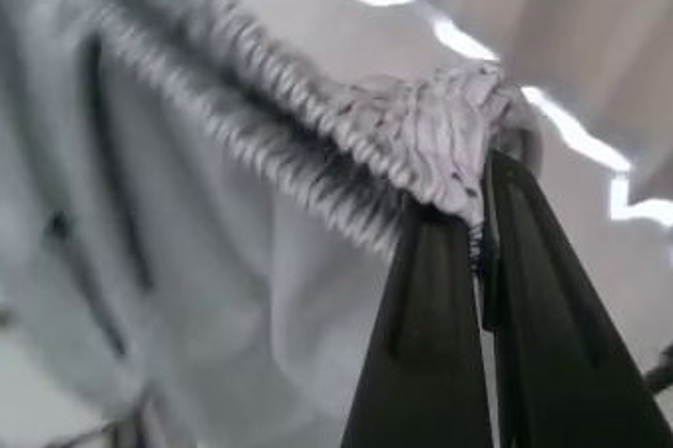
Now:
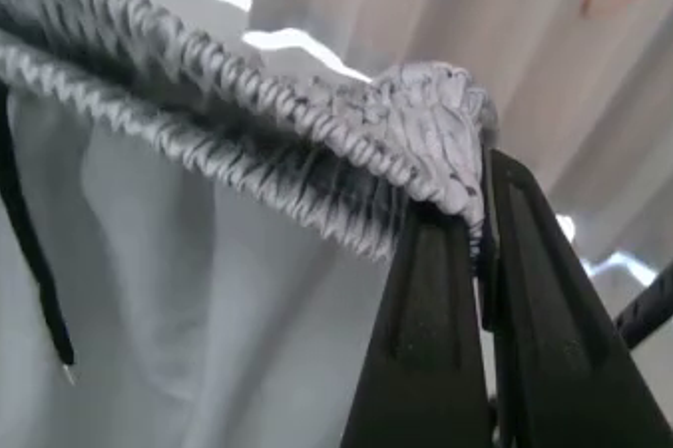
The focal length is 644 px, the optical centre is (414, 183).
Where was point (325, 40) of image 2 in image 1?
[437, 3]
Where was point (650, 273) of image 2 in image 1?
out of view
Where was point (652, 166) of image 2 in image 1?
out of view
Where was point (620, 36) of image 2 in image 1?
out of view
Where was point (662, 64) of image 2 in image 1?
out of view
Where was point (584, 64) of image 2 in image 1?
out of view
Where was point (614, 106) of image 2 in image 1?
out of view
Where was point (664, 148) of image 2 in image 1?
out of view
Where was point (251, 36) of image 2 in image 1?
out of view
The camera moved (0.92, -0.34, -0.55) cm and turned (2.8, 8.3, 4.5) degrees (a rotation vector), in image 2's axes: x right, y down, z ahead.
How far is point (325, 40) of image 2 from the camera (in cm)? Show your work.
In image 1: (437, 3)
Lens distortion: small
Without the rotation = (437, 3) rotated by (-2.8, -8.3, -4.5) degrees = (331, 38)
Disparity in x = 331 − 325 = 6 px, too small to triangulate
Depth by eye ≈ 157.0 cm
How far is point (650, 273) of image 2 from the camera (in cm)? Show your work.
In image 1: out of view, so can't triangulate
Depth by eye ≈ 140.0 cm
